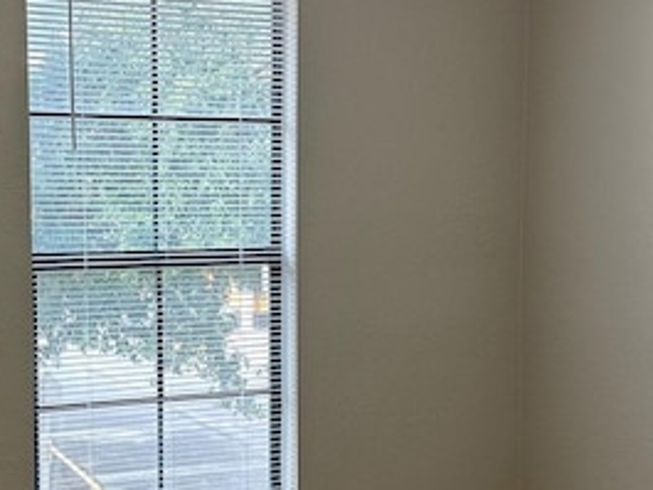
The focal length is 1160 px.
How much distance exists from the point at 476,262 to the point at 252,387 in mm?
790

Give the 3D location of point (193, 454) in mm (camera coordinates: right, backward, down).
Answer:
(-362, -3114, 570)

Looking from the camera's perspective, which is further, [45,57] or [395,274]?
[395,274]

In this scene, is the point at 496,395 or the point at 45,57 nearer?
the point at 45,57

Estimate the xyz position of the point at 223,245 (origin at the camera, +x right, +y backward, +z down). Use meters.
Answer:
(-0.28, -3.12, 0.00)

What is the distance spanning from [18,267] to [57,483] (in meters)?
0.57

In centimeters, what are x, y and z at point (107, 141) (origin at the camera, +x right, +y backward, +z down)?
(-56, -294, -27)

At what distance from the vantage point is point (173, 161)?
304 cm

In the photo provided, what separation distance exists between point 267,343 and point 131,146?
0.68 m

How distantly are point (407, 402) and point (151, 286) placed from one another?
33.9 inches

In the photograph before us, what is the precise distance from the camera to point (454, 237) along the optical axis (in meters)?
3.45

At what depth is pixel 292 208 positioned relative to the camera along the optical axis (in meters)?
3.19

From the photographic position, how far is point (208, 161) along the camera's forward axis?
3.08 meters

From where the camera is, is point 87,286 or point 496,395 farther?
point 496,395

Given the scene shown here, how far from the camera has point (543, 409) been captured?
3.54 meters

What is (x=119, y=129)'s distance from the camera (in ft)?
9.67

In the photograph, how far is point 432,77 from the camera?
11.1 ft

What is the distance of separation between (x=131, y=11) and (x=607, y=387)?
1.66 meters

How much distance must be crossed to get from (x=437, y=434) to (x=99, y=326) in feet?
3.60

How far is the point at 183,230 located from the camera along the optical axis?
306cm

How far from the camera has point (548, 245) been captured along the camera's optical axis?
3498 millimetres
